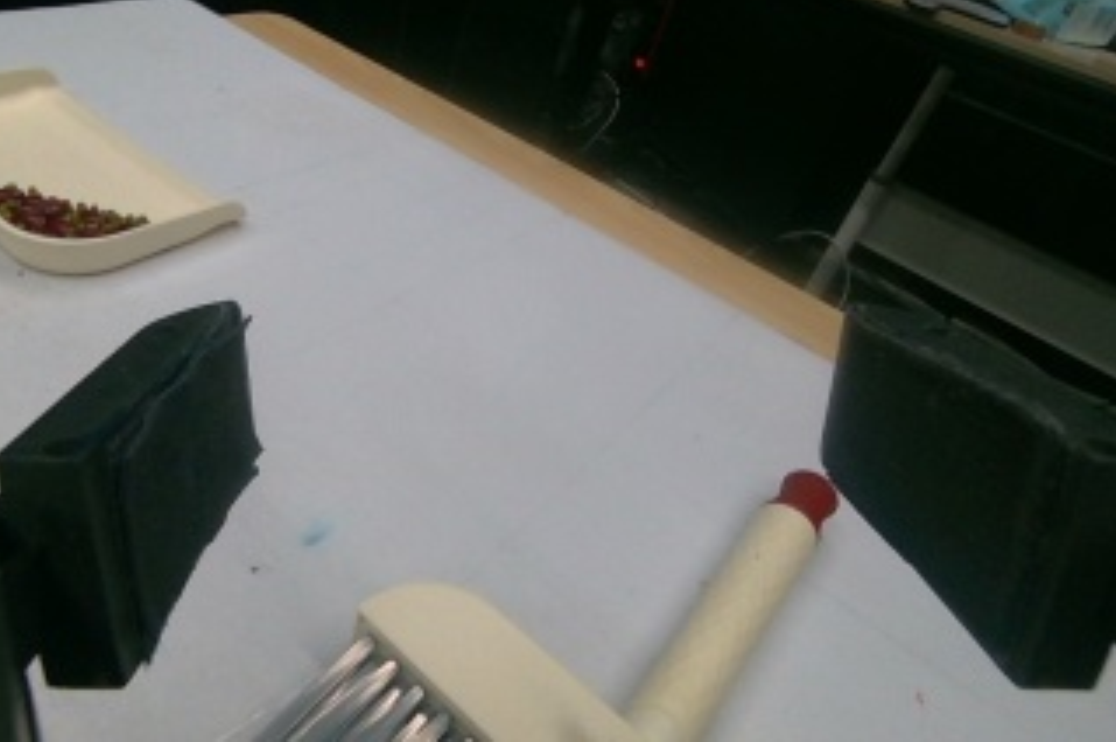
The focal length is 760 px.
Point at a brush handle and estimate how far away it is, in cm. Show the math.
Position in the image: (697, 666)
Edges: (707, 591), (764, 625)
Size in the image = √((764 − 707)² + (625 − 591)²) = 66 px
True size ≈ 2.0 cm
Distance = focal length × true size / size in the image = 760 × 2.0 / 66 = 23.0 cm
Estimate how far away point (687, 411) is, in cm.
34.4
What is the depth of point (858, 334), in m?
0.093
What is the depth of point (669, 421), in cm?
33.5
